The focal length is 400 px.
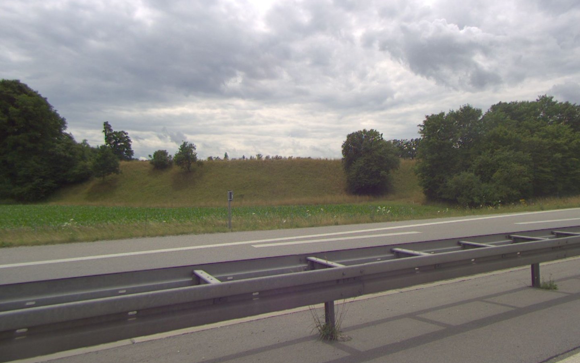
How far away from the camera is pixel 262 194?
77055 mm

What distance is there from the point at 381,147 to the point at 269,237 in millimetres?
67239

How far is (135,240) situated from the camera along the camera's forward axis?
33.8ft

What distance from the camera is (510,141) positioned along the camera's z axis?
189 ft

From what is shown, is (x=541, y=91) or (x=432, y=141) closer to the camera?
(x=432, y=141)

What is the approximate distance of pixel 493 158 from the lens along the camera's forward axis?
56626 millimetres

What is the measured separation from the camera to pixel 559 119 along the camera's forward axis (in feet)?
200

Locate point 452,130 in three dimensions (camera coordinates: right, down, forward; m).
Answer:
(25.47, -7.64, 62.31)

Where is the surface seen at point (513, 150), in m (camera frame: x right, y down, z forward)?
(31.46, -4.21, 56.07)

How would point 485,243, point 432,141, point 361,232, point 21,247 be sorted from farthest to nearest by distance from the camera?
point 432,141 > point 361,232 > point 21,247 > point 485,243

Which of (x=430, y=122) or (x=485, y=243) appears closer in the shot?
(x=485, y=243)

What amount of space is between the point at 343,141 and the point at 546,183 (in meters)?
34.9

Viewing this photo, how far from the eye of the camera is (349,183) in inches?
2973

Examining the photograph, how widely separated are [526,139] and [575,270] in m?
60.7

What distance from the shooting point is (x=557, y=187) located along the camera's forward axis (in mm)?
57243

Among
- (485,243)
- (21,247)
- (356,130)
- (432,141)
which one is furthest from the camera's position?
(356,130)

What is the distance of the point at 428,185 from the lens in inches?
2571

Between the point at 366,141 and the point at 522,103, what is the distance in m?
27.5

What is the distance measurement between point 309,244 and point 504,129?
5924 centimetres

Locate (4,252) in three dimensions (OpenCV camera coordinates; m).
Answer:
(-6.26, 1.49, 8.68)

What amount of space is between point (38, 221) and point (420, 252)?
32957 millimetres

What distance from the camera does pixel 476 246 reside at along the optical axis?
4.89 m

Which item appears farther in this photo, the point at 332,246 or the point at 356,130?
the point at 356,130
